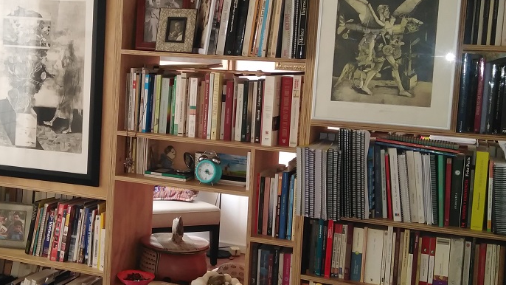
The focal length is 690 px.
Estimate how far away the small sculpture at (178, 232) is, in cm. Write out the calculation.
Edges: (178, 216), (178, 244)
Real size: about 10.7 cm
Apparent size = 244 - 216 = 28 px
Depth = focal length * real size / apparent size = 690 * 10.7 / 28 = 263.7 cm
